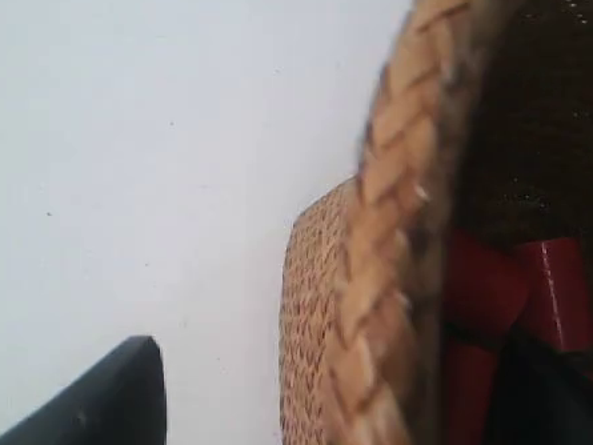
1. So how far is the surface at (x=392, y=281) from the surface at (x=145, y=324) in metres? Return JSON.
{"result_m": 0.249}
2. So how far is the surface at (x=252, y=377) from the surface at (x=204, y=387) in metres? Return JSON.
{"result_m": 0.023}
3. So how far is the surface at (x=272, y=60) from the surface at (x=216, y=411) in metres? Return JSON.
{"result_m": 0.188}
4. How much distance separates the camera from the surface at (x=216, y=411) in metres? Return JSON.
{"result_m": 0.309}
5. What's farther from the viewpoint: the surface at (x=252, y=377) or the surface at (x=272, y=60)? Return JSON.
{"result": "surface at (x=272, y=60)"}
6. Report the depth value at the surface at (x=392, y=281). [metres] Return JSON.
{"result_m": 0.075}
